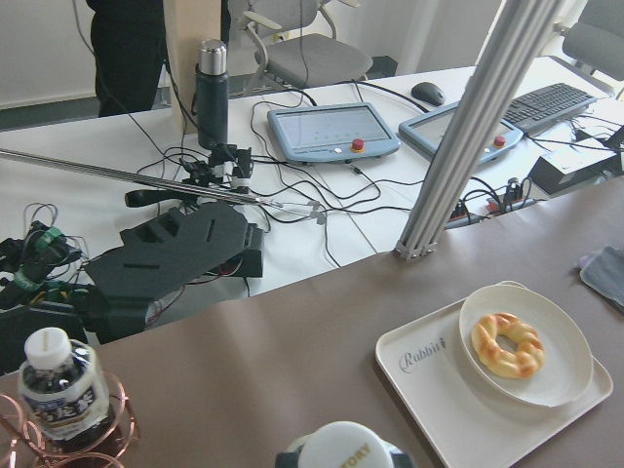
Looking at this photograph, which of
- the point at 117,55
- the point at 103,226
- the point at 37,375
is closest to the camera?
the point at 37,375

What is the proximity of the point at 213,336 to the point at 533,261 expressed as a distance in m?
0.57

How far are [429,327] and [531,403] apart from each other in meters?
0.16

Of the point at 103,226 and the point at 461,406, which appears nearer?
the point at 461,406

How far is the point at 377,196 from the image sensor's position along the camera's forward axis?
1.03 meters

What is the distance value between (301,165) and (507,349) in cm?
61.6

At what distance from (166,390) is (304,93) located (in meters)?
0.96

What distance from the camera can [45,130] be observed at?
41.03 inches

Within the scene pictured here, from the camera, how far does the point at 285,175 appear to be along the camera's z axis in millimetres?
1044

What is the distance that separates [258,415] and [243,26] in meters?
1.87

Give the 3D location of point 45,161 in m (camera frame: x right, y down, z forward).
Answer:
(-0.508, -0.143, 0.861)

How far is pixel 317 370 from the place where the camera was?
60.9 centimetres

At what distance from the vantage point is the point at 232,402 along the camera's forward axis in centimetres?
56.4

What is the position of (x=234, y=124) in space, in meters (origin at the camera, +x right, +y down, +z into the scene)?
(-0.199, -0.287, 1.158)

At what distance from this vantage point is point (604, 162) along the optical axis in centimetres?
115.4

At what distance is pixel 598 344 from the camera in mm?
703

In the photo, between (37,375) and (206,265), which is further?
(206,265)

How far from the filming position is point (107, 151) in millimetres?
1020

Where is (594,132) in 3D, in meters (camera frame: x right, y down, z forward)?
(0.839, -0.311, 1.346)

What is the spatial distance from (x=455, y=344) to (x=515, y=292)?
14.4 cm

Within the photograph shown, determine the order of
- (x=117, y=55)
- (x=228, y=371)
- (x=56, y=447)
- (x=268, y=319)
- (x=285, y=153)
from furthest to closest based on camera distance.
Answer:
(x=117, y=55), (x=285, y=153), (x=268, y=319), (x=228, y=371), (x=56, y=447)

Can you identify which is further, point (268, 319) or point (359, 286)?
point (359, 286)

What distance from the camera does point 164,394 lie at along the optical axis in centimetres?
55.9
